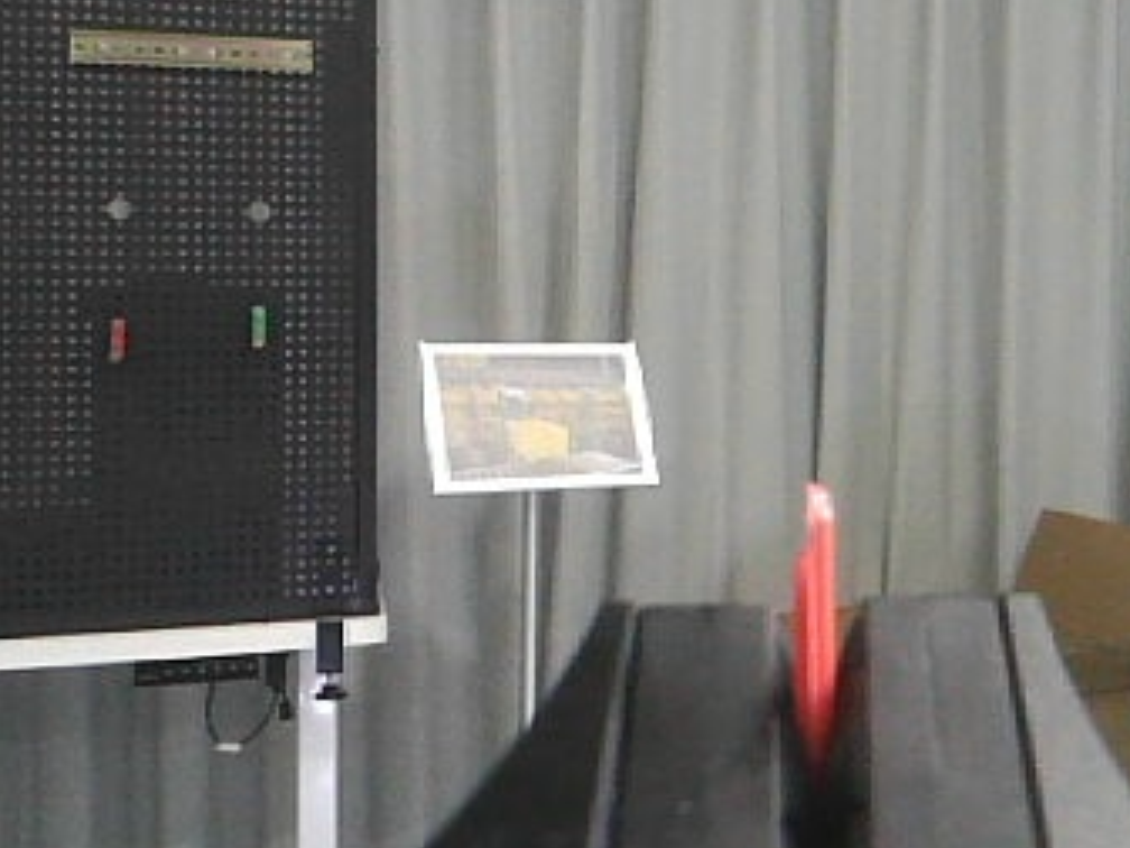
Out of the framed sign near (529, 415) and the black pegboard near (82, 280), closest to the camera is the black pegboard.
